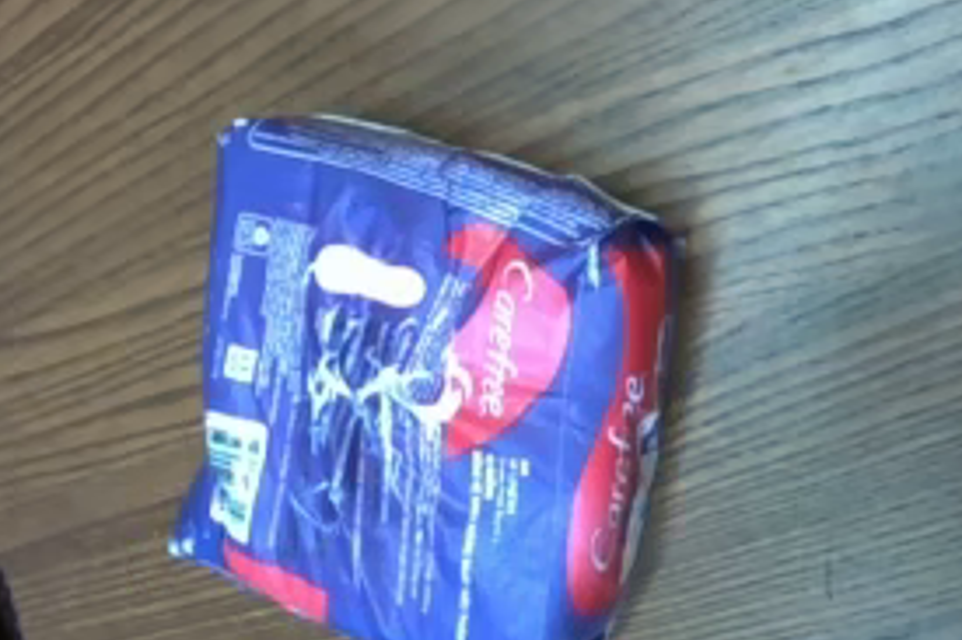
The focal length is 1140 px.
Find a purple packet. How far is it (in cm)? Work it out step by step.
Location: (439, 326)
Edge pixels: (203, 357), (654, 455)
Size in pixels = √((654 − 203)² + (455 − 357)²) = 462 px
Physical size ≈ 12.1 cm
Depth = focal length × physical size ÷ size in pixels = 1140 × 12.1 ÷ 462 = 29.9 cm
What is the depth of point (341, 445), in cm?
28.2
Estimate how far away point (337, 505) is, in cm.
28.3
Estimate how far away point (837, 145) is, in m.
0.300
